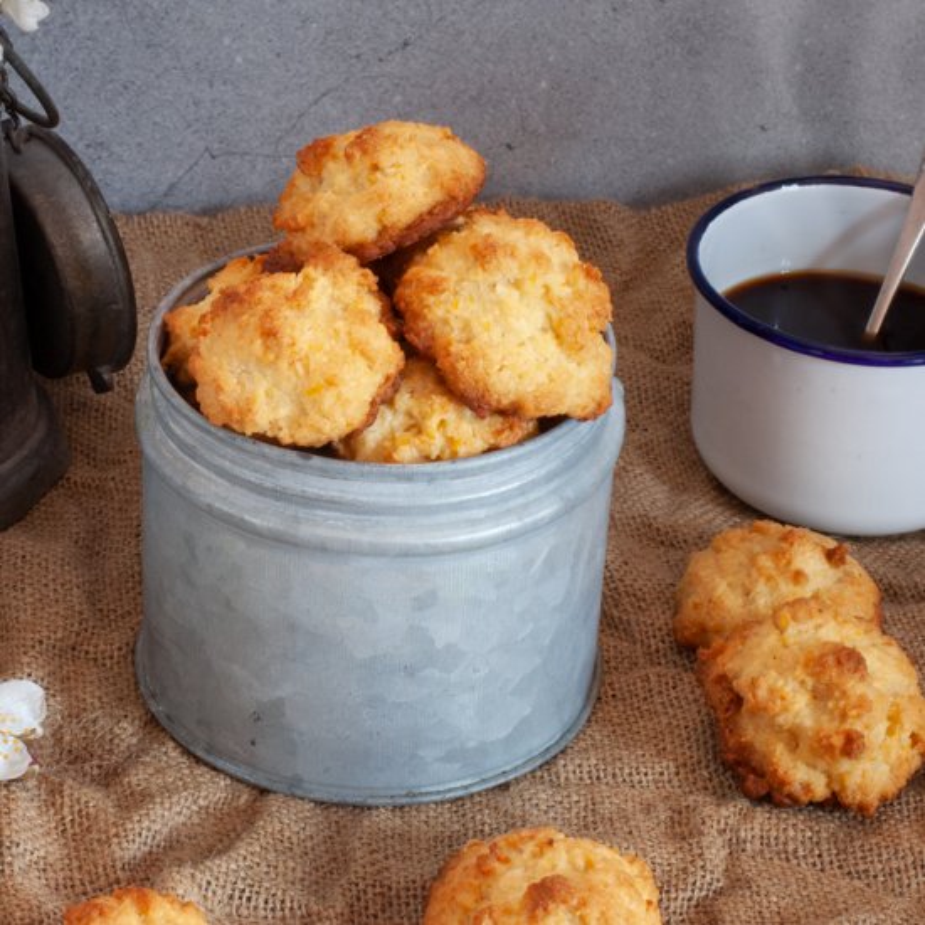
3D dist the stack of cookies at (396, 313) to the galvanized metal tin at (369, 602) = 7.0 centimetres
the stack of cookies at (396, 313) camera range = 62.2 centimetres
the stack of cookies at (396, 313) est. width = 10.4 centimetres
the cookie with orange flecks at (377, 189) end-to-end length = 5.1 centimetres
lens-to-galvanized metal tin at (369, 602) distance = 61.3 centimetres
the cookie with orange flecks at (377, 189) range from camera = 60.8 centimetres
